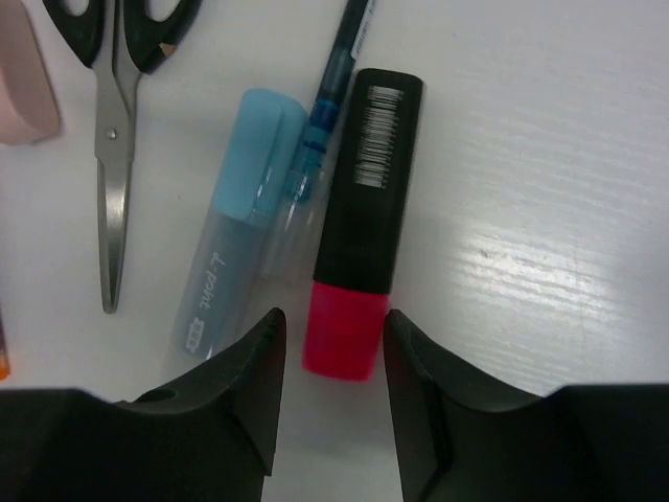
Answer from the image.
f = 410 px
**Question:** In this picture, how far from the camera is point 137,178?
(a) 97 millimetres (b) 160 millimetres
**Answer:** (b) 160 millimetres

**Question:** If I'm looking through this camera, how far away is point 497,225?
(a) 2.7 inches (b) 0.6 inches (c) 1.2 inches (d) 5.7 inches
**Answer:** (d) 5.7 inches

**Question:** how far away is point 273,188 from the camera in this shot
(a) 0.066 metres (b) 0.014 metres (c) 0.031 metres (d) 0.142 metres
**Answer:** (d) 0.142 metres

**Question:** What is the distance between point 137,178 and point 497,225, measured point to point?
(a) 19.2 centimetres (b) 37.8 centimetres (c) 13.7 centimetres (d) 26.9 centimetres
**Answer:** (c) 13.7 centimetres

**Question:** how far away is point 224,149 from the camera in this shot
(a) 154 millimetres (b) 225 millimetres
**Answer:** (a) 154 millimetres

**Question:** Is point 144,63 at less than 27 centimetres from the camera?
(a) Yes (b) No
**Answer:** (a) Yes

